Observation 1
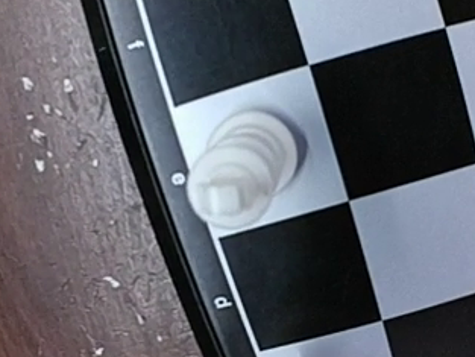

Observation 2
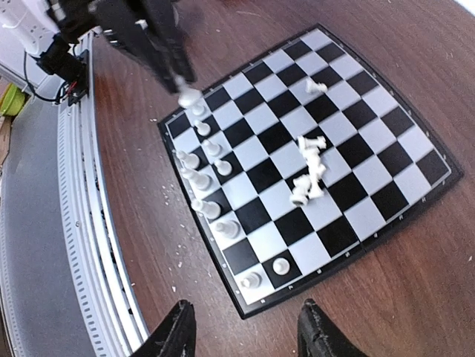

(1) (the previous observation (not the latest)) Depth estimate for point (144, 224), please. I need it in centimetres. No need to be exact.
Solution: 14 centimeters
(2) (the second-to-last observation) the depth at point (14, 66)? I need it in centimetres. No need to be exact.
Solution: 14 centimeters
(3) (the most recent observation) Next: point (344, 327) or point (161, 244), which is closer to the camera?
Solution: point (344, 327)
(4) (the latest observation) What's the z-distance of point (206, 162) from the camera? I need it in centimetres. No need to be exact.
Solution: 30 centimeters
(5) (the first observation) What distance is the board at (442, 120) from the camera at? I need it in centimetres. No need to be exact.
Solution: 11 centimeters
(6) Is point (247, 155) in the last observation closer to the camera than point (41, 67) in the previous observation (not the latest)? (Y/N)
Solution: N
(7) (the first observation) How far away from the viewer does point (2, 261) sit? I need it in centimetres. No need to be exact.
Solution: 15 centimeters
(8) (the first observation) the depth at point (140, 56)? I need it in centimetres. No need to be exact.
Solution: 11 centimeters
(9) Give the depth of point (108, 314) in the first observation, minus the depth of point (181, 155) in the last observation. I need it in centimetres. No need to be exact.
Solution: -13 centimeters
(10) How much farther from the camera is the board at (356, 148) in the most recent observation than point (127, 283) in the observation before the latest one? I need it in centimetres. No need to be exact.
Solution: 10 centimeters
